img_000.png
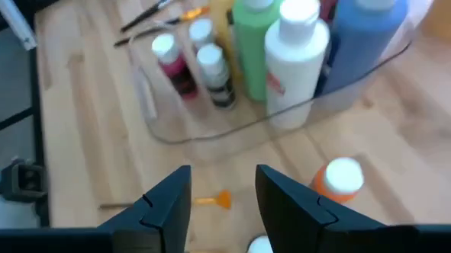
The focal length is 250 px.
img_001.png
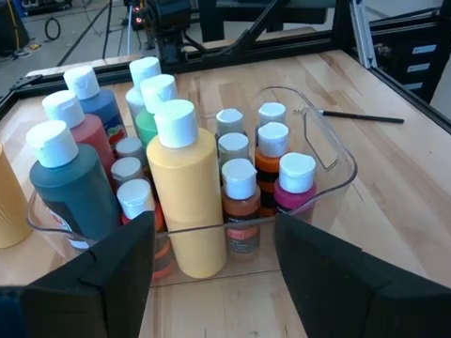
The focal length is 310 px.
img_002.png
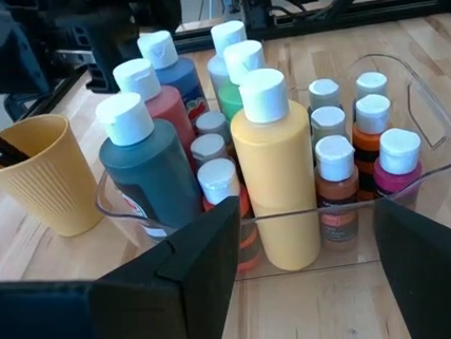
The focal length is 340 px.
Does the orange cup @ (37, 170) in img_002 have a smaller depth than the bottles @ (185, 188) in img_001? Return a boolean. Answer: false
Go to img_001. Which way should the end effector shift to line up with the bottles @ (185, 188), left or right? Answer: left
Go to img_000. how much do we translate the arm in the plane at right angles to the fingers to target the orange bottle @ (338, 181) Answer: right: 0.089m, down: 0.042m
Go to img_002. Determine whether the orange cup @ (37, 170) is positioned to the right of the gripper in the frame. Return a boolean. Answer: false
